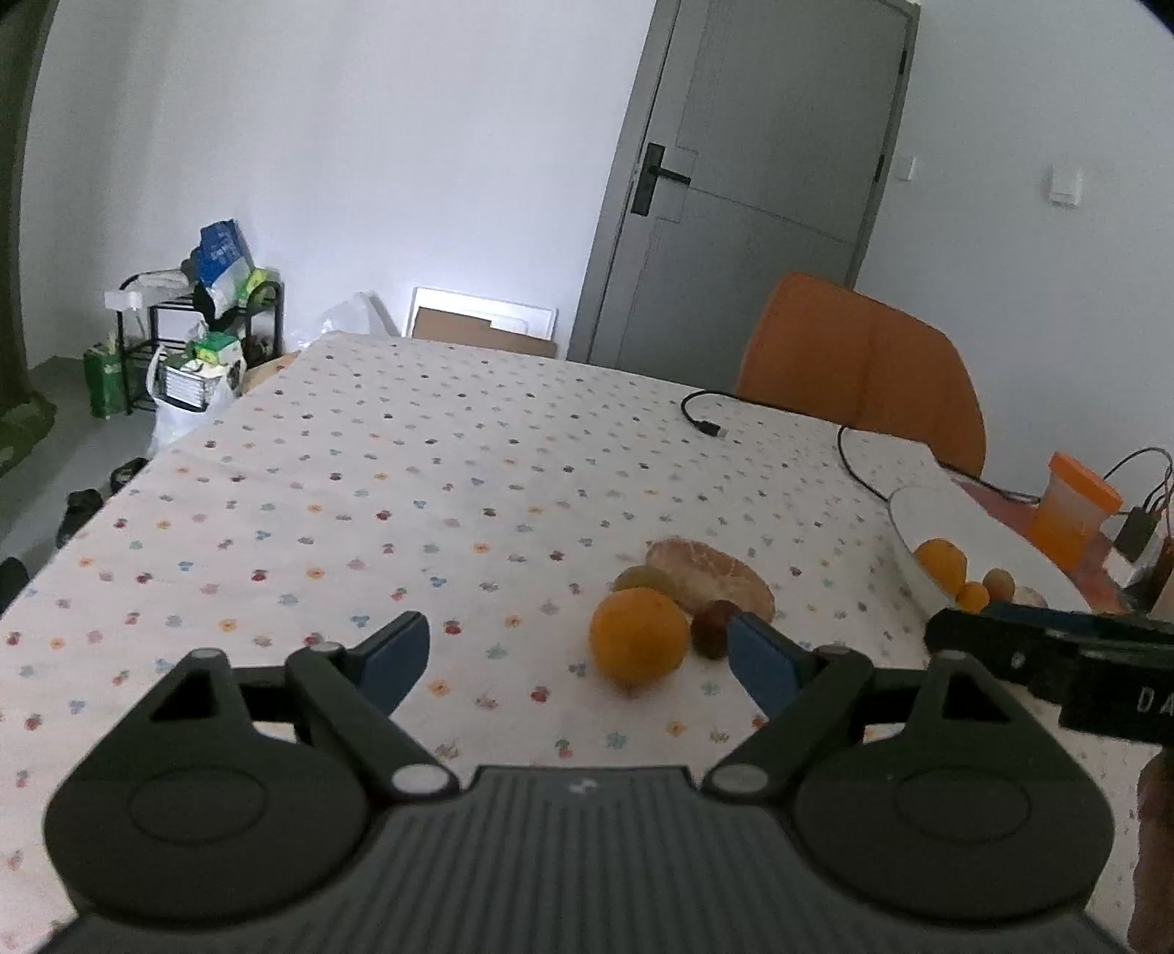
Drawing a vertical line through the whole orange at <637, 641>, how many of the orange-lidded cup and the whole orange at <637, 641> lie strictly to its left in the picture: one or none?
None
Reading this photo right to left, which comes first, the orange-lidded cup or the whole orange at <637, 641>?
The orange-lidded cup
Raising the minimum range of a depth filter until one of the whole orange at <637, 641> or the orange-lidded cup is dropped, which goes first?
The whole orange
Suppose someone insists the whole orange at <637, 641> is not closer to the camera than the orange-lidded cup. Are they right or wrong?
Wrong
